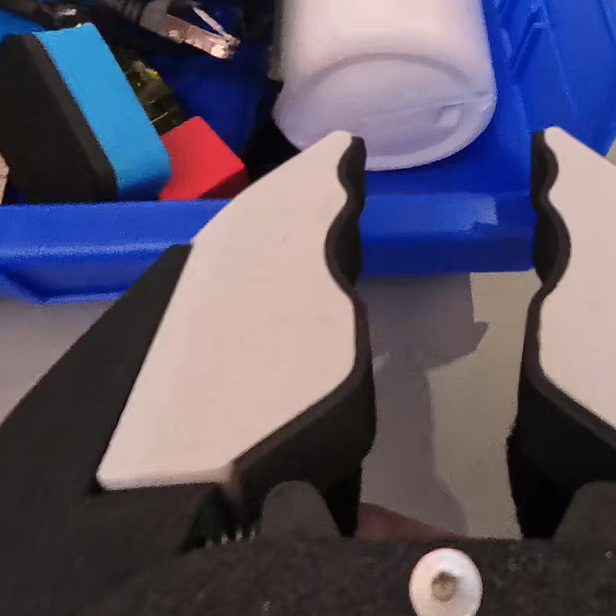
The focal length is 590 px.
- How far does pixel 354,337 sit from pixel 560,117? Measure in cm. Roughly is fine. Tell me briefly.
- The 3D distance between pixel 560,117 and pixel 354,337 comes to 10 cm.
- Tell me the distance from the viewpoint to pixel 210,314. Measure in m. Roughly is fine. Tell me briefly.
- In camera coordinates, pixel 210,314 has a depth of 0.09 m.
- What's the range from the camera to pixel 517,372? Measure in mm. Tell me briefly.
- Seen from the camera, pixel 517,372 lies at a depth of 191 mm.
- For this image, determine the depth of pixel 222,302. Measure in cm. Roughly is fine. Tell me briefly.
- The z-distance from the camera to pixel 222,302 is 9 cm.
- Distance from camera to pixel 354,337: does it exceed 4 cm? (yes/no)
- Yes.
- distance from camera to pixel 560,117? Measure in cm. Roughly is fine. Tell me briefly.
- The depth of pixel 560,117 is 14 cm.
